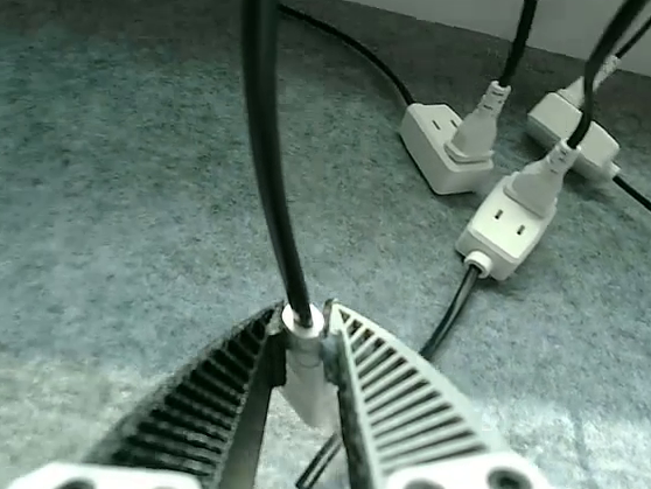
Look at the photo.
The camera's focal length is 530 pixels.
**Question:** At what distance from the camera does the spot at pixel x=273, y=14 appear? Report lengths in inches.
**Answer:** 2.8 in

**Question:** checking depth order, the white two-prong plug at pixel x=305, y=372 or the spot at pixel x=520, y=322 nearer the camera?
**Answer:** the white two-prong plug at pixel x=305, y=372

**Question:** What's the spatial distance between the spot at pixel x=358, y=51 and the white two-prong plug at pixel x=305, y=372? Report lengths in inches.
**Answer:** 10.1 in

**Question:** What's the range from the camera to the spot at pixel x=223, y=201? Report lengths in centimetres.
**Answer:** 23.4 cm

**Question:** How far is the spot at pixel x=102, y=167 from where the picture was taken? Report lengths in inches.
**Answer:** 9.0 in

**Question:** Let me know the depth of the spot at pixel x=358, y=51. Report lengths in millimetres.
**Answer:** 332 mm

